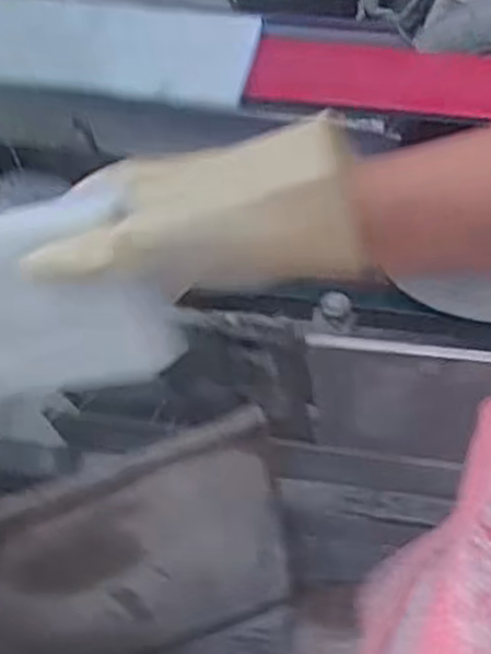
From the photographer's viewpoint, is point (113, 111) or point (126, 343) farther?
point (113, 111)

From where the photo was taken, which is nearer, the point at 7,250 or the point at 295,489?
the point at 7,250

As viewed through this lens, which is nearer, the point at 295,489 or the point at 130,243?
the point at 130,243

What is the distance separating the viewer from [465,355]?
0.73 m

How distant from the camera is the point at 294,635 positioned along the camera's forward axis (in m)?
1.14

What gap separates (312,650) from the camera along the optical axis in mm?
1112

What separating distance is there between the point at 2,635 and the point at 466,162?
0.74m

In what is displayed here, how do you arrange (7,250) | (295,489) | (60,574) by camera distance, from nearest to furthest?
(7,250) → (60,574) → (295,489)

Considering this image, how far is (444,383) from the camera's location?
77.1 centimetres

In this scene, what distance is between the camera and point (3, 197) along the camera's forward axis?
2.541 ft

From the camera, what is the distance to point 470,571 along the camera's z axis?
0.22 metres

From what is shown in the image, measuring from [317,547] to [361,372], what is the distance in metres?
0.46

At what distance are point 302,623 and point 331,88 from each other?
2.684ft

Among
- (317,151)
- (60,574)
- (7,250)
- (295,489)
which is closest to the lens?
(317,151)

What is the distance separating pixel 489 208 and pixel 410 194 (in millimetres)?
38

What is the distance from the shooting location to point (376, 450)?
0.96 m

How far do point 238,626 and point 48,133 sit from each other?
0.79m

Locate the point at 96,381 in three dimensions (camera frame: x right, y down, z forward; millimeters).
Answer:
(-83, 31, 454)

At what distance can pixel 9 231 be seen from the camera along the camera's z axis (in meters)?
0.40

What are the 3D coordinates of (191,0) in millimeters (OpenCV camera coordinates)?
(-84, -525, 1341)

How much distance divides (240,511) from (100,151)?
14.79 inches

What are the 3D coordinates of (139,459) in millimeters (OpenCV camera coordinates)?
(-87, 110, 658)

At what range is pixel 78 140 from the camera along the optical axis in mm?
718
